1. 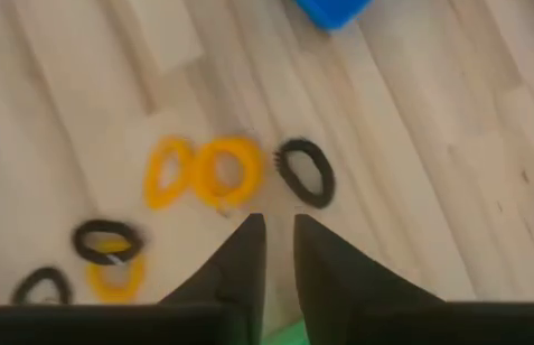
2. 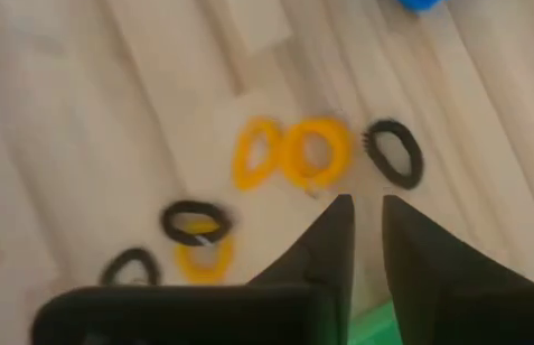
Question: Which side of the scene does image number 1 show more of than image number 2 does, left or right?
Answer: right

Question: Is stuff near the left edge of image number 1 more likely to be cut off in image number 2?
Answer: no

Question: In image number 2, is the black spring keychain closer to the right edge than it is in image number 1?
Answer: yes

